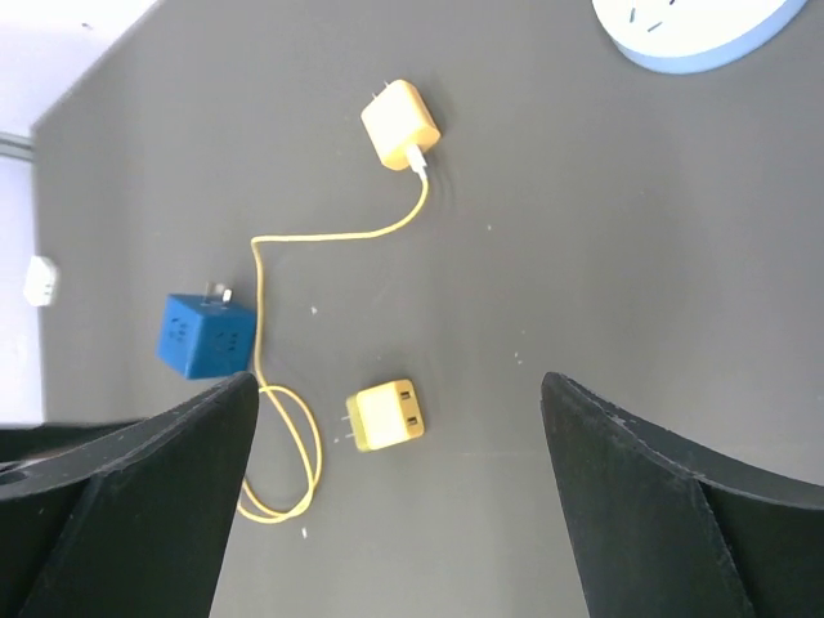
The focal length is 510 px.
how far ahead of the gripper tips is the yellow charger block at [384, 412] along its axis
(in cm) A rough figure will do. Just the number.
9
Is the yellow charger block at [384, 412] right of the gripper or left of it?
left
